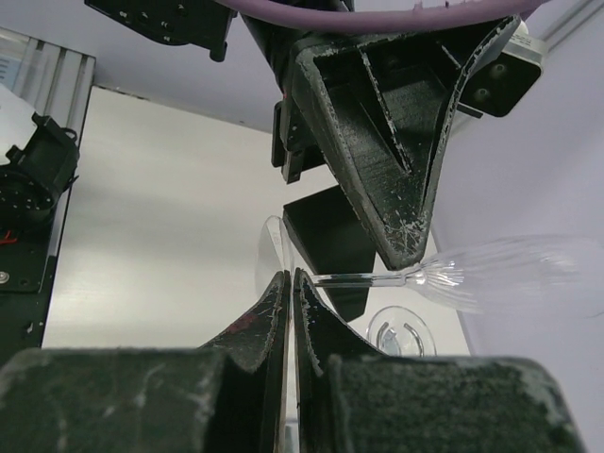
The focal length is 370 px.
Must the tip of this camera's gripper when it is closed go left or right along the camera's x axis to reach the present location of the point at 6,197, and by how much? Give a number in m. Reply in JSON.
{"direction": "left", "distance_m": 0.279}

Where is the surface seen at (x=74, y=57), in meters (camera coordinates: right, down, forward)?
(-0.367, -0.278, 0.589)

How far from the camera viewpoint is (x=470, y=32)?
14.5 cm

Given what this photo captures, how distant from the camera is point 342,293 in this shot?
0.674ft

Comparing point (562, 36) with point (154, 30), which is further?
point (562, 36)

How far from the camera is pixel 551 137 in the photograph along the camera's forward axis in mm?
672

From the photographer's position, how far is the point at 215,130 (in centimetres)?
66.7

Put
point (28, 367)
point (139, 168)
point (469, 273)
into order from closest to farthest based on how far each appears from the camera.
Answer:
1. point (28, 367)
2. point (469, 273)
3. point (139, 168)

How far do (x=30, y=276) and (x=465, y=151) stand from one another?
825 mm

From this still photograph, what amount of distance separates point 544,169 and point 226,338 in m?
0.766

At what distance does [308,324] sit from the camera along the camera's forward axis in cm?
9.2

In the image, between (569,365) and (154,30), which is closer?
(154,30)

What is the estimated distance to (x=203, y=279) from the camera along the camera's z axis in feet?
1.724

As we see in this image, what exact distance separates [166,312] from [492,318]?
0.608m

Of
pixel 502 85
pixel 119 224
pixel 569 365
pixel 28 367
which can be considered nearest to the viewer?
pixel 28 367

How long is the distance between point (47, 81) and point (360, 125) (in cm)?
60.4

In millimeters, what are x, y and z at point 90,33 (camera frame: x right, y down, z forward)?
(-332, -307, 572)

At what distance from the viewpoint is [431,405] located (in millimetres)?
31

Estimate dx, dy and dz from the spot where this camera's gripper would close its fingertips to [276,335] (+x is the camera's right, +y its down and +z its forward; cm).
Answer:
(-0.2, 0.5, -6.2)

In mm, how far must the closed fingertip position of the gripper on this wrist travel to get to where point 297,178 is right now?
88

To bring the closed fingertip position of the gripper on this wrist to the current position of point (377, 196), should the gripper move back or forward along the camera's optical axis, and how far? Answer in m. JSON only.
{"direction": "back", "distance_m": 0.023}

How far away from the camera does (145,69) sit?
2.089 feet

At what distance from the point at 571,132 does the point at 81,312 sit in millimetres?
810

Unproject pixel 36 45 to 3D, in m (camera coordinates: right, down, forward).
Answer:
(-0.410, -0.284, 0.564)

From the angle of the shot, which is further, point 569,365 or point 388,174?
point 569,365

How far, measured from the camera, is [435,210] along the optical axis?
2.893 feet

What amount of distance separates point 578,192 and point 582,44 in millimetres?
265
